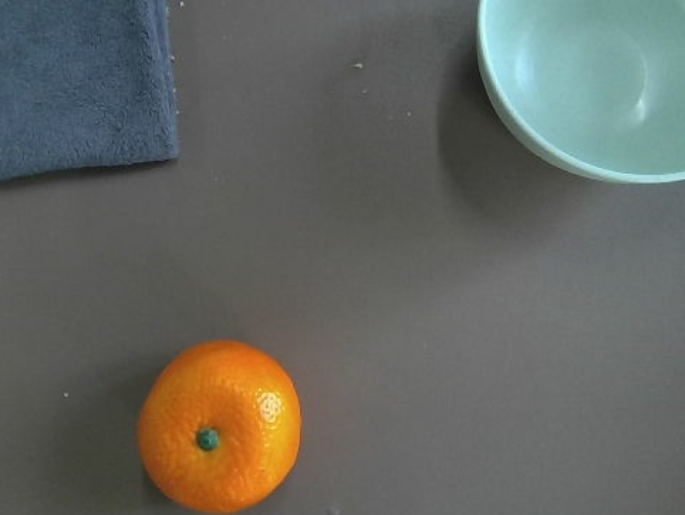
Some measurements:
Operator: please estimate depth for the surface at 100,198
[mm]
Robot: Approximately 327 mm.
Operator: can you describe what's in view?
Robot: there's a small orange citrus fruit with a green stem spot near the bottom left. a folded dark blue cloth is in the top left corner, and part of an empty pale mint green bowl shows at the top right. a few light crumbs are scattered around between them.
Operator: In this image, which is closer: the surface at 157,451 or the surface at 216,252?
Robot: The surface at 157,451.
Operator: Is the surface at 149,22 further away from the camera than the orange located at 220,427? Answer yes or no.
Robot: Yes.
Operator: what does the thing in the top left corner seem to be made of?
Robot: it looks like soft, fuzzy fabric, maybe microfibre or terry cloth.
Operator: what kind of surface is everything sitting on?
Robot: a plain, flat grey surface
